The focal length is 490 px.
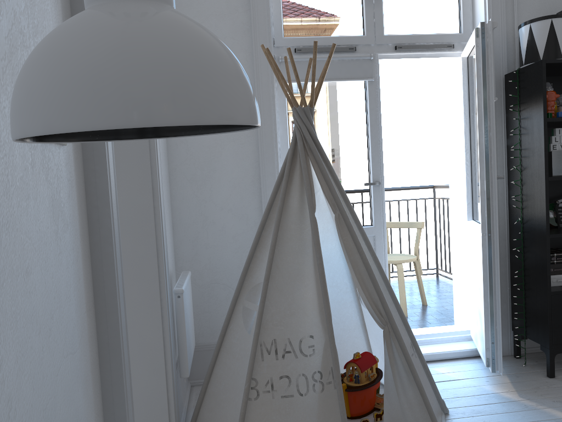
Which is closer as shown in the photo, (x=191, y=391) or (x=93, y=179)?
(x=93, y=179)

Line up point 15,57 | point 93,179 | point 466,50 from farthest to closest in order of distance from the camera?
point 466,50
point 93,179
point 15,57

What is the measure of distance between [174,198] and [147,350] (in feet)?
3.30

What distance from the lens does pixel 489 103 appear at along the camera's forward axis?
96.4 inches

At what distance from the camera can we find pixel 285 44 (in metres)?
2.86

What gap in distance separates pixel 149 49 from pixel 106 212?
803 mm

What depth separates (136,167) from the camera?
189 cm

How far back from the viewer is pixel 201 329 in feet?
9.10

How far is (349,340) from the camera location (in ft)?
8.39

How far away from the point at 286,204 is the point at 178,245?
93 cm

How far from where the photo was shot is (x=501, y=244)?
2.92 meters

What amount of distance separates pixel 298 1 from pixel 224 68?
2.77 m

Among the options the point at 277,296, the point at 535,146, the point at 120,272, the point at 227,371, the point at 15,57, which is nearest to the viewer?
the point at 15,57

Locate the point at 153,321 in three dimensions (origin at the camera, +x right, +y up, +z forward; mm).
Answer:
(-505, -422, 1928)

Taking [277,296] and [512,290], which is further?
[512,290]

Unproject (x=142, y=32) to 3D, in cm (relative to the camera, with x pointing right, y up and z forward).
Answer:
(-9, 12, 33)

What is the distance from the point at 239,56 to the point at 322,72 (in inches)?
31.7

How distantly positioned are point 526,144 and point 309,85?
1.26m

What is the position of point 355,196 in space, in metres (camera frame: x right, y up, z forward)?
(0.45, 0.11, 2.97)

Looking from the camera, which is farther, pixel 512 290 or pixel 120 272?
pixel 512 290

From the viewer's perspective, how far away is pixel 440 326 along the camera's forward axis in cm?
352

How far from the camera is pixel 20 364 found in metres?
0.69

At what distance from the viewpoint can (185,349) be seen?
2117 mm
